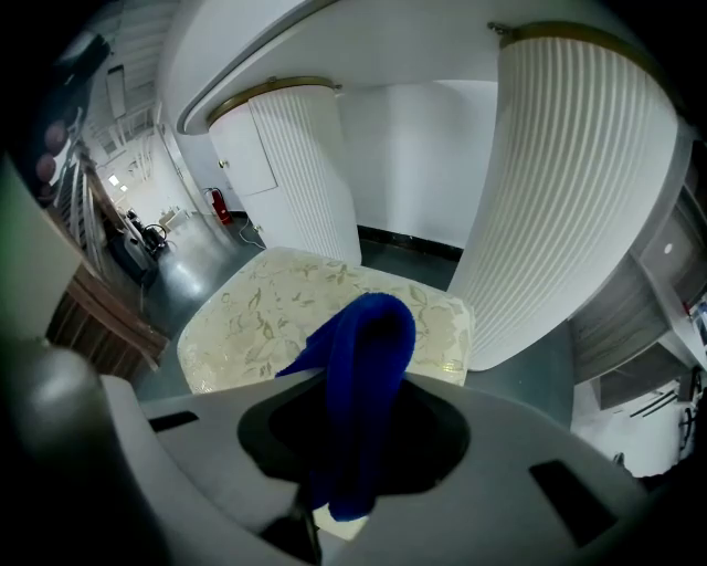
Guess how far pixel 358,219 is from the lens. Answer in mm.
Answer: About 884 mm.
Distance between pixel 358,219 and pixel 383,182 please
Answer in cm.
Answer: About 26.3 cm.
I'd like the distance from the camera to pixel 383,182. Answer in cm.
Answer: About 66.0 cm.
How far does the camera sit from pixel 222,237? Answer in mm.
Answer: About 1405 mm.
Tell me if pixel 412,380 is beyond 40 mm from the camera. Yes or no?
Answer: Yes.
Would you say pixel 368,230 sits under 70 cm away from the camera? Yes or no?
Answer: No.
